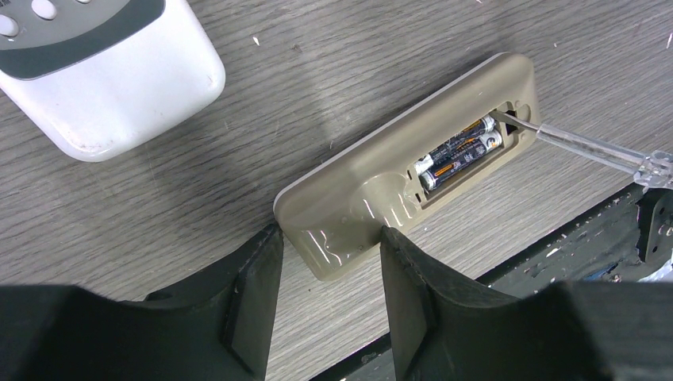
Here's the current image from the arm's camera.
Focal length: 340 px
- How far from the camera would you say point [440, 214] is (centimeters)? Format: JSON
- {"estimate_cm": 18.7}
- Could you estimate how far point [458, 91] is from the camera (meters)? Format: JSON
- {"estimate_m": 0.145}
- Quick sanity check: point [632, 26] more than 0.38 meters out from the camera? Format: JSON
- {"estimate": false}
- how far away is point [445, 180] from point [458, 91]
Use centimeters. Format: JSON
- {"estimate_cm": 3.9}
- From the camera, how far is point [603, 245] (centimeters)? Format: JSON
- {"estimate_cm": 26.6}
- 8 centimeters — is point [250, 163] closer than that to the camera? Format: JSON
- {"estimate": false}
